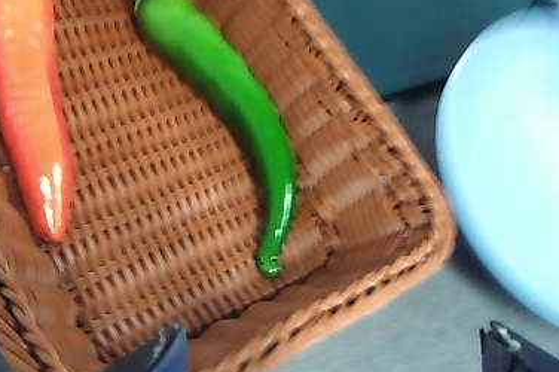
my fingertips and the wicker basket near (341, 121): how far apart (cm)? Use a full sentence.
The separation between the fingertips and the wicker basket near (341, 121) measures 21.9 centimetres.
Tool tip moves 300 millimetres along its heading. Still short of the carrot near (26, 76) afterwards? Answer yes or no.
no
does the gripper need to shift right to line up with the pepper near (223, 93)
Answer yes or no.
no
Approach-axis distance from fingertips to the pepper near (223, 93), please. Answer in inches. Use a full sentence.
The gripper's remaining advance to be level with the pepper near (223, 93) is 8.8 inches.
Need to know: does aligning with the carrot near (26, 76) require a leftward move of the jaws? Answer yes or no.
yes
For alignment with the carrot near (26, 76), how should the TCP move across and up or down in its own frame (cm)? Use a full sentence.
It's 13.7 centimetres to the left and 2.2 centimetres up in the gripper's frame.
